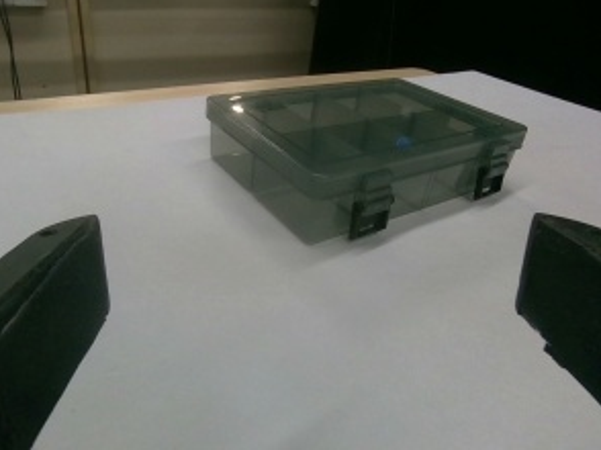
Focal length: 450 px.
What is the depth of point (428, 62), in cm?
142.2
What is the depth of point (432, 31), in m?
1.387
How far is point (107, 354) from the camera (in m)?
0.175
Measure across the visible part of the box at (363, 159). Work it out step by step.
Physical size ≈ 20.9 cm
Endpoints: (226, 172), (520, 146)
Apparent size = sqrt((520 - 226)^2 + (172 - 146)^2) = 295 px
